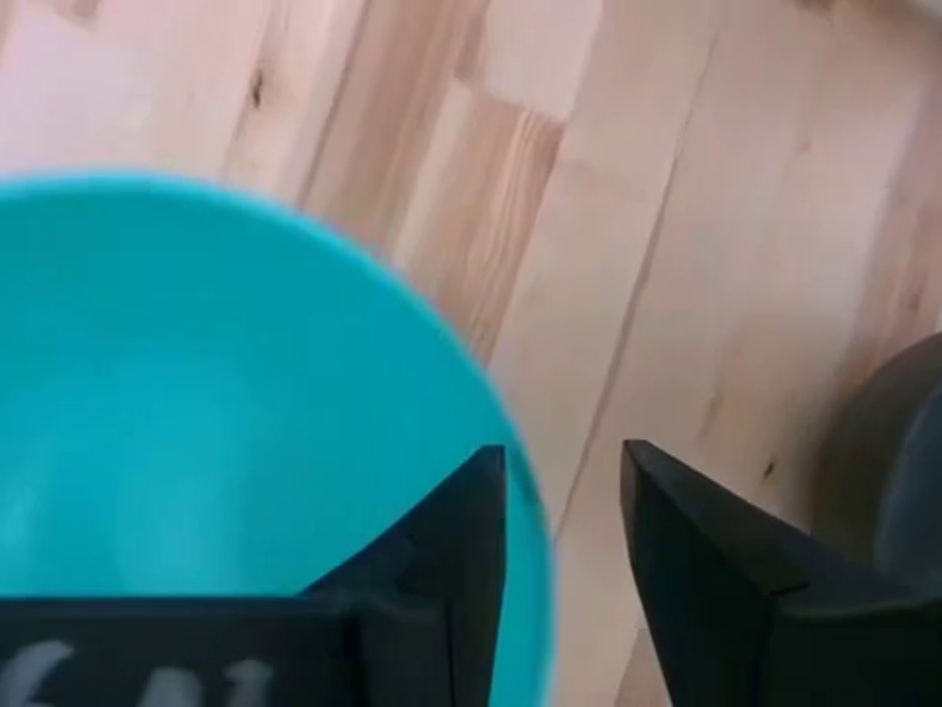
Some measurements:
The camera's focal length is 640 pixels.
The separation between the fingertips and the teal bowl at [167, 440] measures 13.3 cm.
